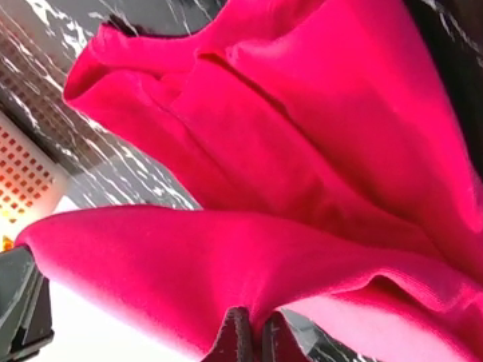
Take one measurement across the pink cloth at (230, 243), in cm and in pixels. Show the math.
True size ≈ 15.6 cm
Opposite edges: (99, 301), (464, 141)
Apparent size = √((464 − 99)² + (301 − 141)²) = 399 px
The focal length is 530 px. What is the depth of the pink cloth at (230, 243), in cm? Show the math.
Distance = focal length × true size ÷ apparent size = 530 × 15.6 ÷ 399 = 20.7 cm
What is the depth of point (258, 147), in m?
0.243
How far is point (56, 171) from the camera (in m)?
0.646
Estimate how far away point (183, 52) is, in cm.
24.1
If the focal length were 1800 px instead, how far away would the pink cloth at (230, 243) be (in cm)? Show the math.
Distance = focal length × true size ÷ apparent size = 1800 × 15.6 ÷ 399 = 70.4 cm
